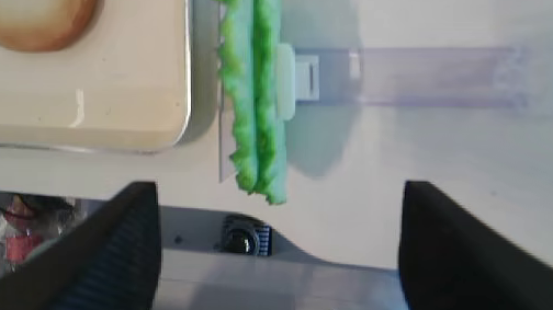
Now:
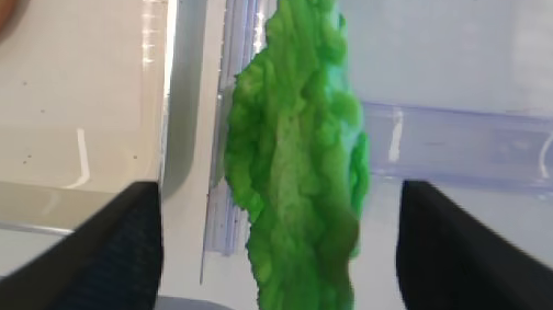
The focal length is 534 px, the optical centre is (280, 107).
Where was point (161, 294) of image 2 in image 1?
[200, 209]
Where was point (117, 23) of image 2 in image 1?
[159, 13]
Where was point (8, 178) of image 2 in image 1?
[94, 127]
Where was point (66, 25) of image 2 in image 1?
[126, 18]
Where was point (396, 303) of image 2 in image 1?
[374, 210]
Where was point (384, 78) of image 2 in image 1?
[345, 32]
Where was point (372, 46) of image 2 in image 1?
[333, 9]
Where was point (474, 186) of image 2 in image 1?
[424, 110]
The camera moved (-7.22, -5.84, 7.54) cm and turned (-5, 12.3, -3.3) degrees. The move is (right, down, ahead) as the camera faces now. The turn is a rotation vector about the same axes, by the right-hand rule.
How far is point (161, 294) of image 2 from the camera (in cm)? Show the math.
Match in image 1: (200, 209)
Lens distortion: small
Without the rotation = (200, 209) rotated by (5, -12.3, 3.3) degrees = (74, 157)
Disparity in y = 157 − 294 = -137 px
Pixels from centre = 157 − 107 = 50 px
Depth = (focal length × move down − pixels from centre × move ahead) ÷ disparity = (534 × (-5.84) − 50 × 7.54) ÷ (-137) = (-3118.56 − 377) ÷ (-137) = -3495.56 ÷ (-137) = 25.5 cm
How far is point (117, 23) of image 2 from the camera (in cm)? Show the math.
Match in image 1: (159, 13)
Lens distortion: small
Without the rotation = (159, 13) rotated by (5, -12.3, 3.3) degrees = (34, -56)
Disparity in x = 34 − 117 = -83 px
Pixels from centre = 34 − 280 = -246 px
Depth = (focal length × move right − pixels from centre × move ahead) ÷ disparity = (534 × (-7.22) − (-246) × 7.54) ÷ (-83) = (-3855.48 − (-1854.84)) ÷ (-83) = -2000.64 ÷ (-83) = 24.1 cm
